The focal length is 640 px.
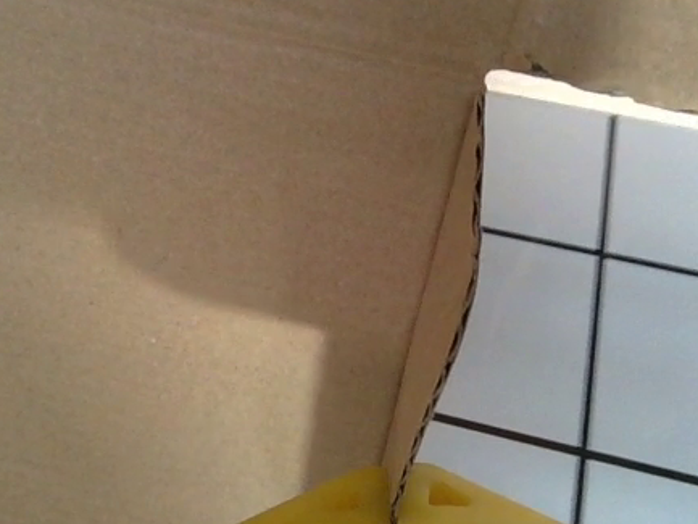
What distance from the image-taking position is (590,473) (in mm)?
247

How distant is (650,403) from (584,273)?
0.07 m

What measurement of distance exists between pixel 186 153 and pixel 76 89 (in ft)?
0.07

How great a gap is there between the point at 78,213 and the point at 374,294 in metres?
0.06

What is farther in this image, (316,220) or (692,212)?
(692,212)

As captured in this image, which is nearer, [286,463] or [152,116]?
[152,116]

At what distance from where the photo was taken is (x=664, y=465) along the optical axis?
0.809 feet

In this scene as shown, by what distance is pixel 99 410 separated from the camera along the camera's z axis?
136 millimetres

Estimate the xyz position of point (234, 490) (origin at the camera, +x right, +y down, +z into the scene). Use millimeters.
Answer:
(-24, 49, 137)

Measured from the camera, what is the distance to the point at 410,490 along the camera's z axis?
81mm

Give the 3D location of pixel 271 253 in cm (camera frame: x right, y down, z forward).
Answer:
(-1.4, -0.1, 11.5)

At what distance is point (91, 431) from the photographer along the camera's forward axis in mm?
138

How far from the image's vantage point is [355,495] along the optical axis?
0.263ft

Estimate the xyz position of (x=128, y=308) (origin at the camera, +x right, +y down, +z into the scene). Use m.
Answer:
(-0.043, 0.009, 0.126)

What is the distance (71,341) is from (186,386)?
0.082 ft

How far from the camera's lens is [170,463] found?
0.452ft

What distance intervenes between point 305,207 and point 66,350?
0.201 ft

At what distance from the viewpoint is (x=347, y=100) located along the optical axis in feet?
0.33

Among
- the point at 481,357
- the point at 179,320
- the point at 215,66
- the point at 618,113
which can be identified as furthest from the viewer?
the point at 618,113

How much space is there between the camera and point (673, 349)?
0.899 feet

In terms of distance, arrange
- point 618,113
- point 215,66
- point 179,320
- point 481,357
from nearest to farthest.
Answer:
1. point 215,66
2. point 179,320
3. point 481,357
4. point 618,113

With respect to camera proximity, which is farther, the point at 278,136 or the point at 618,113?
the point at 618,113

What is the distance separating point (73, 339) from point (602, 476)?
0.674 ft
